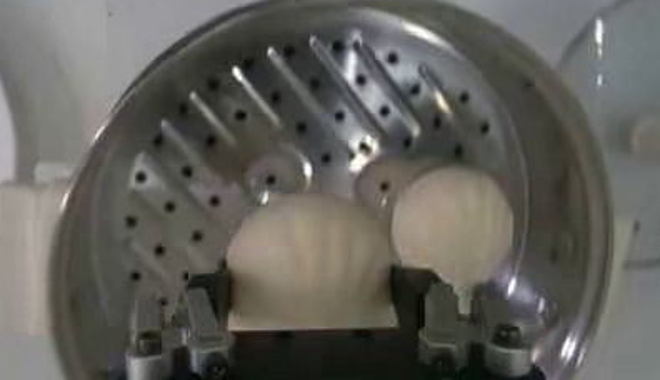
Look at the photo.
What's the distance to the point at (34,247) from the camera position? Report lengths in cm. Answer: 27 centimeters
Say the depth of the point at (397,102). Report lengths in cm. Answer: 34 centimeters
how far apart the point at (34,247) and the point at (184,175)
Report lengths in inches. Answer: 4 inches
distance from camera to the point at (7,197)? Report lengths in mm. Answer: 261 millimeters
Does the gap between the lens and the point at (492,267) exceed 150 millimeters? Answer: yes
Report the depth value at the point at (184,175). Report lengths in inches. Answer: 13 inches
